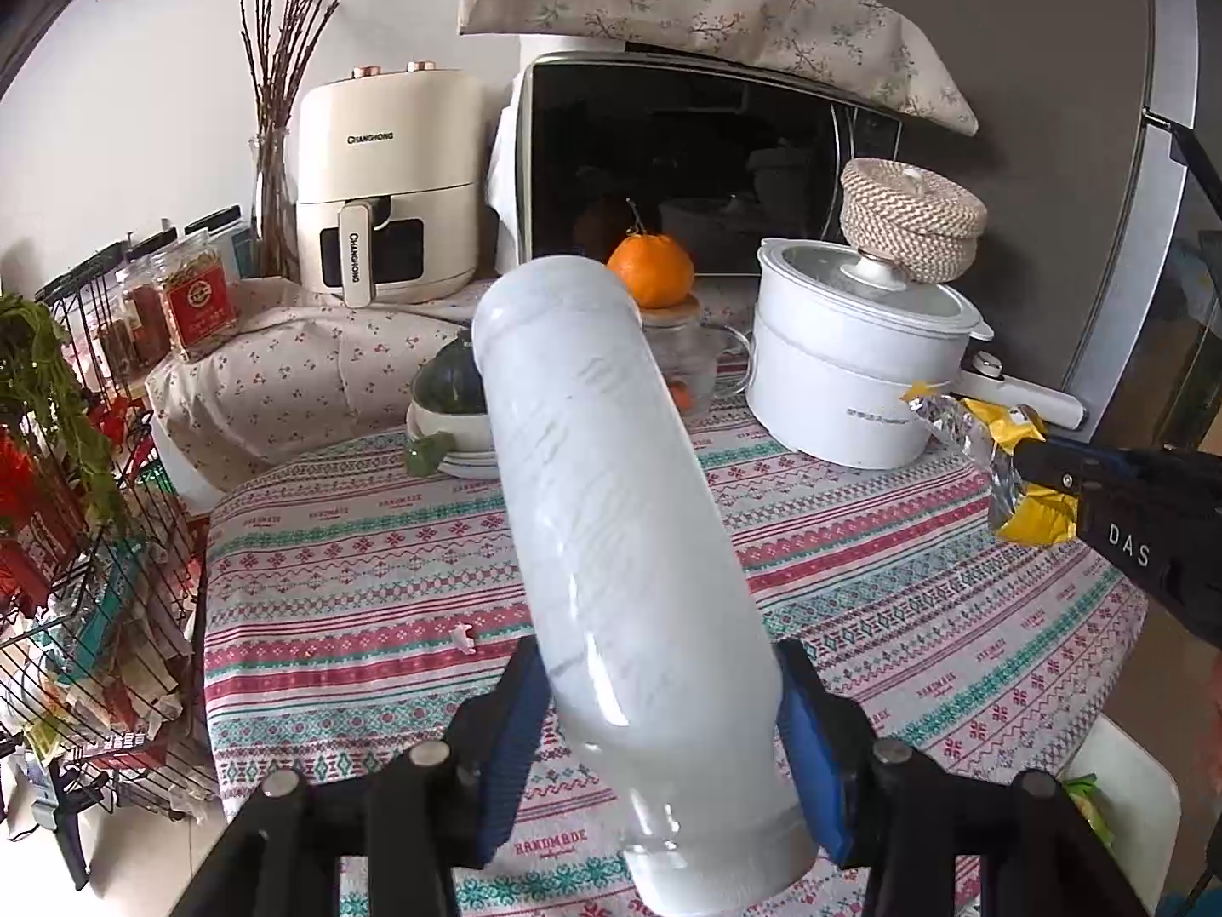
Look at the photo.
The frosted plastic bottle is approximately forty-nine millimetres in width.
